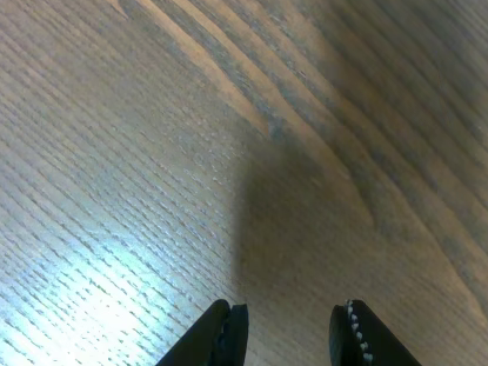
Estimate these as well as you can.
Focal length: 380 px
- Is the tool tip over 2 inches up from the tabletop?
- yep
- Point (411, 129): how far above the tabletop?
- roughly 0.0 inches
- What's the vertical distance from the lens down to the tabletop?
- roughly 6.4 inches
